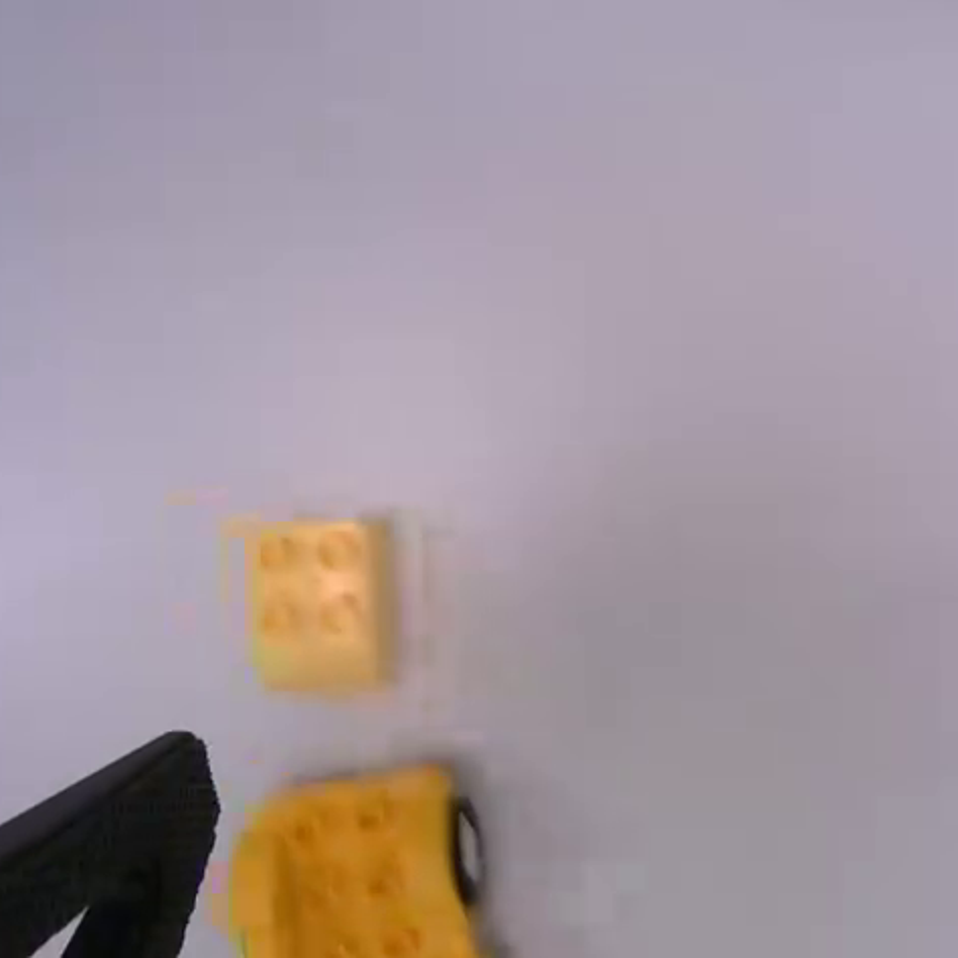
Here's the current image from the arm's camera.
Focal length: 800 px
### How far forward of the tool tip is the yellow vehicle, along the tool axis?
~5.2 cm

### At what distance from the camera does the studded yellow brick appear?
~18.3 cm

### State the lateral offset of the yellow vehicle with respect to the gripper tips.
5.3 cm left

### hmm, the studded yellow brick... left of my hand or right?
left

